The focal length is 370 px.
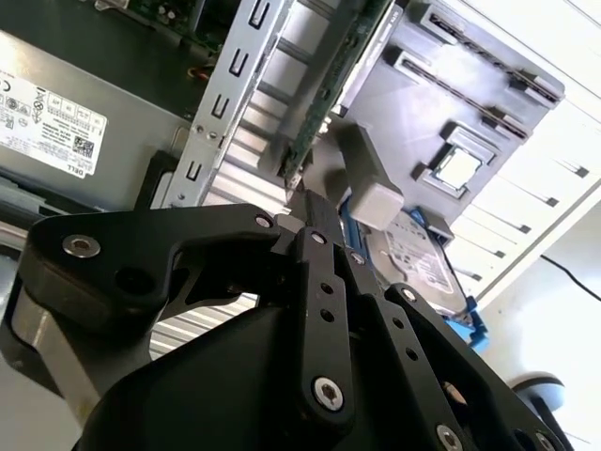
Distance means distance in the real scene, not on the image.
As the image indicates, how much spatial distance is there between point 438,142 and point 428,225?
8.0 cm

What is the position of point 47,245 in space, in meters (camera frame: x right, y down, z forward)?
(-0.046, 0.004, 0.067)

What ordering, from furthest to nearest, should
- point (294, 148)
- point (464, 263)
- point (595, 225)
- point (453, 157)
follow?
point (595, 225)
point (464, 263)
point (453, 157)
point (294, 148)

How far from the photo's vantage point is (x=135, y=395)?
54 mm

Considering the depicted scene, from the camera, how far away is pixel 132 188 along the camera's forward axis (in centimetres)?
21.7

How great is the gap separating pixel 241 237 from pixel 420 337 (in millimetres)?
59

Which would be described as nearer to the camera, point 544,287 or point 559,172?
point 559,172

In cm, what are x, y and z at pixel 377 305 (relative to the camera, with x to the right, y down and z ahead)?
(2.0, 2.1, 9.6)

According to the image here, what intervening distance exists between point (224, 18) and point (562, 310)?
75.85 inches

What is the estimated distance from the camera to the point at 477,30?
30.5 centimetres

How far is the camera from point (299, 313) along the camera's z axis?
0.079 metres

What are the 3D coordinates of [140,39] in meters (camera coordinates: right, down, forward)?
(-0.116, -0.134, 0.267)

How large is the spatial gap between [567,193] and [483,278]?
0.133m

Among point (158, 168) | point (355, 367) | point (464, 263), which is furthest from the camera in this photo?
point (464, 263)

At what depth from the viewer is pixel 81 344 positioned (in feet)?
0.212

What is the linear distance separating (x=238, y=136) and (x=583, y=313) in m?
1.892

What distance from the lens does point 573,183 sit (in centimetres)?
38.8

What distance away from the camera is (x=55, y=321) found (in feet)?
0.216

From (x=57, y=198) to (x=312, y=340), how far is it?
0.685ft

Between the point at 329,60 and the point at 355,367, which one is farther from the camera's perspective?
the point at 329,60

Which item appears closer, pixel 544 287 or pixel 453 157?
pixel 453 157

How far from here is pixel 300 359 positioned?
0.066 m

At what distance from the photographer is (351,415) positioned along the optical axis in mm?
60
